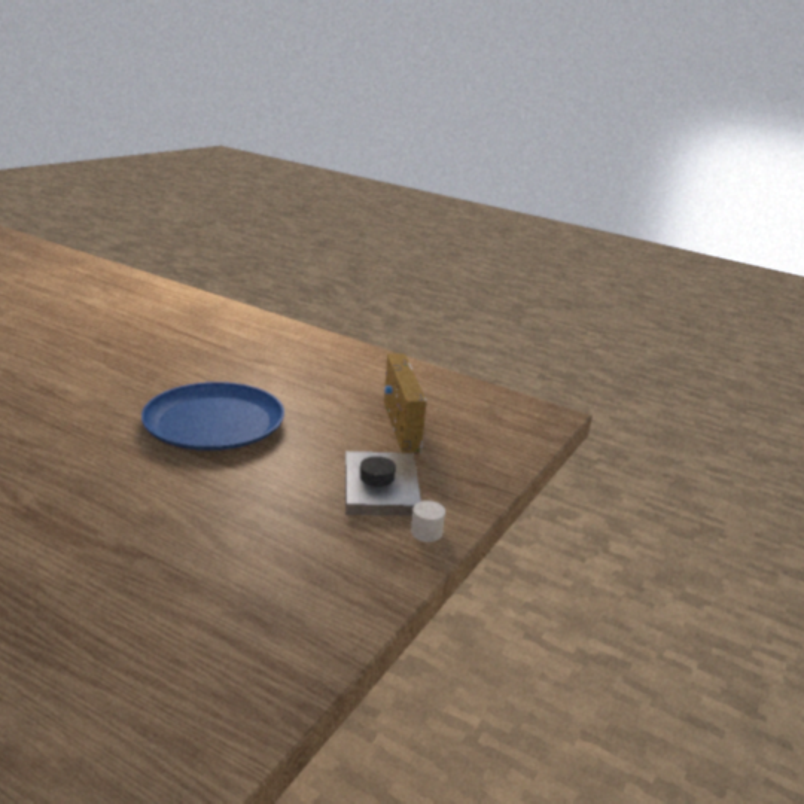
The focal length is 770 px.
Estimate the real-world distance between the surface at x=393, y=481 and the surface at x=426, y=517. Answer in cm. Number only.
7.6
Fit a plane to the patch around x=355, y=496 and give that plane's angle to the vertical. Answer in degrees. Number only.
88
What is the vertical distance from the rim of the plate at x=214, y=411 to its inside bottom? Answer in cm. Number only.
1.2
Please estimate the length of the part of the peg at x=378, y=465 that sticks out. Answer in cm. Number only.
1.3
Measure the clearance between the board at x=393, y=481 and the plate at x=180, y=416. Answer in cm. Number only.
8.0
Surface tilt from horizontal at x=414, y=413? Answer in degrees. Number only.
90
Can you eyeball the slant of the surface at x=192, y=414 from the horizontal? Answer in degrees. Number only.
0
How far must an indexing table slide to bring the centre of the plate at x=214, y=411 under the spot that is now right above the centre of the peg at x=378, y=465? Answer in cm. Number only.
20.0
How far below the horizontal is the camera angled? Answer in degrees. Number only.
27
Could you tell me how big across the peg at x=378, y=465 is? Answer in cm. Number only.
3.4
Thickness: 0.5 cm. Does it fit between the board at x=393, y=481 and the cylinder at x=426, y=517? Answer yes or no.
Yes.
